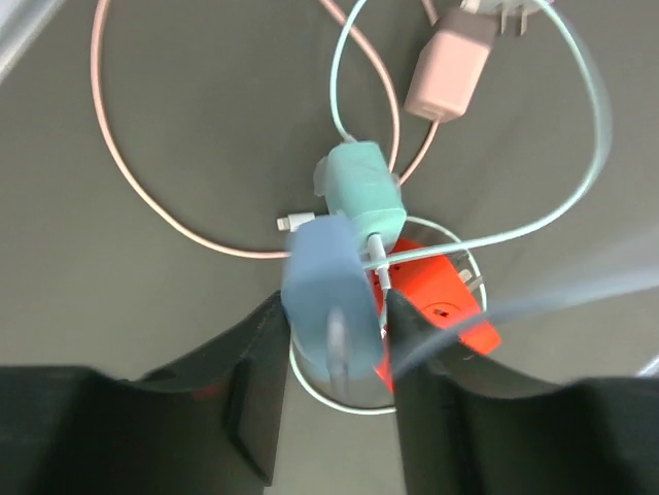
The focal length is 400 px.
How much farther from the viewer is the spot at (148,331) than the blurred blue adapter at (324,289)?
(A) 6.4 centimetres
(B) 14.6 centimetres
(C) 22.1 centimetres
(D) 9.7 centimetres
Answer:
(D) 9.7 centimetres
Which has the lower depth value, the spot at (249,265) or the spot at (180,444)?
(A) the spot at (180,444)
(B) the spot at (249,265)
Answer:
(A) the spot at (180,444)
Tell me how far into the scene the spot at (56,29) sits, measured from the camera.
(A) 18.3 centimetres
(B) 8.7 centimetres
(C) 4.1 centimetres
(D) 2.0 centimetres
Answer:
(A) 18.3 centimetres
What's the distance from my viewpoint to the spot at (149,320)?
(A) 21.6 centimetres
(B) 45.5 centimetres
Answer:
(A) 21.6 centimetres
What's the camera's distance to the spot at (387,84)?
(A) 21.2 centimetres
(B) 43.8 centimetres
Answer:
(A) 21.2 centimetres
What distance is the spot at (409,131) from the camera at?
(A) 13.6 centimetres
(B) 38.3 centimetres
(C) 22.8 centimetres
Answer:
(C) 22.8 centimetres
